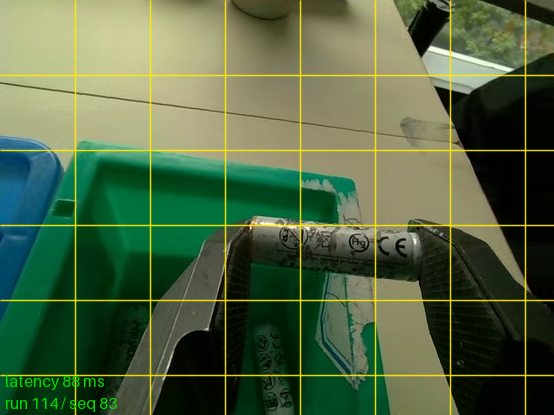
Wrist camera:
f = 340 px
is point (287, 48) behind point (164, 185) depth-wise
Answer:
yes
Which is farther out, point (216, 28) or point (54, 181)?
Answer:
point (216, 28)
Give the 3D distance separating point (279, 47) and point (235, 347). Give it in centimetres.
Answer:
33
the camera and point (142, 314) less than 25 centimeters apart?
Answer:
yes
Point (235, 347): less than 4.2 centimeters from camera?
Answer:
no
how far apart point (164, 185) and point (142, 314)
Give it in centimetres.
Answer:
7
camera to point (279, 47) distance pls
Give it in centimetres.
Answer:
34
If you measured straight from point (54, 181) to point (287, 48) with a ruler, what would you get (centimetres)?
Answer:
27
